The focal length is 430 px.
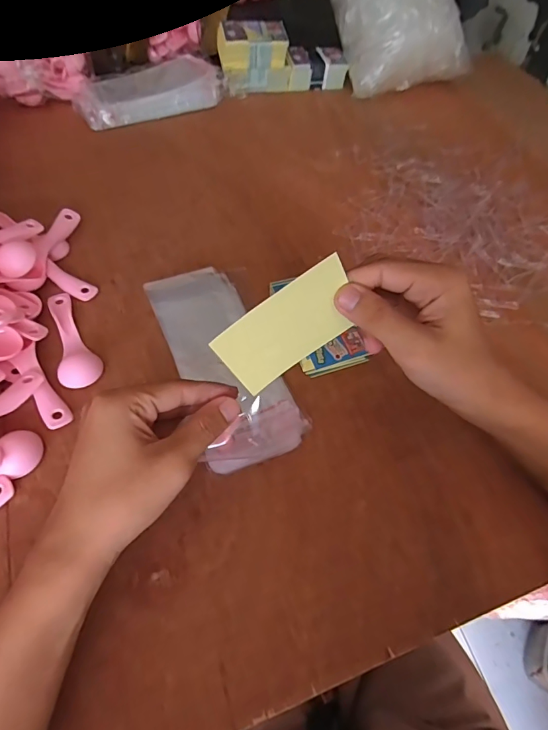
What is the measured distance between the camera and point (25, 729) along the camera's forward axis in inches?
8.26

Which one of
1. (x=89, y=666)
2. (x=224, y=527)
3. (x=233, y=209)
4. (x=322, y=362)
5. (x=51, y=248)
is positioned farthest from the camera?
(x=233, y=209)

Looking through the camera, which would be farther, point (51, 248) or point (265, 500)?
point (51, 248)

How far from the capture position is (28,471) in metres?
0.326

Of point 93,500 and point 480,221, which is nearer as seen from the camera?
point 93,500

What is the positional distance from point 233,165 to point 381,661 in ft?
1.839

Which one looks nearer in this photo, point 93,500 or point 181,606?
point 93,500

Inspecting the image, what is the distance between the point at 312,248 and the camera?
0.498 metres

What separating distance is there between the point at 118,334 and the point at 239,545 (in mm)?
224

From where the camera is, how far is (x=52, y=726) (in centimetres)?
24.6

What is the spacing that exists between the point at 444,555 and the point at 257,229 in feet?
1.253

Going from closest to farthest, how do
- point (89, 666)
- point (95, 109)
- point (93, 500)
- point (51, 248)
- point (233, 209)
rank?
1. point (93, 500)
2. point (89, 666)
3. point (51, 248)
4. point (233, 209)
5. point (95, 109)

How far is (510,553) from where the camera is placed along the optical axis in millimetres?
322

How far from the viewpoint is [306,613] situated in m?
0.290

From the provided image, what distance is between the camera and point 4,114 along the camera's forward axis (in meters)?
0.624

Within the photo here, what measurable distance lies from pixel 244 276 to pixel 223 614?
0.315m

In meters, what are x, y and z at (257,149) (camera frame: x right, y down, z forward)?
(-0.023, -0.300, 0.603)

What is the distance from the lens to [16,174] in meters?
0.548

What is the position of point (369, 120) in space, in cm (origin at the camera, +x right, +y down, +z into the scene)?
(15.2, -38.8, 68.6)

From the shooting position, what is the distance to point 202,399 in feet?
0.932

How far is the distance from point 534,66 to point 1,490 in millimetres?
1852

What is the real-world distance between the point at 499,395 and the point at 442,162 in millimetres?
485

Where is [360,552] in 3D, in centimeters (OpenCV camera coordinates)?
(6.3, 13.6, 31.4)
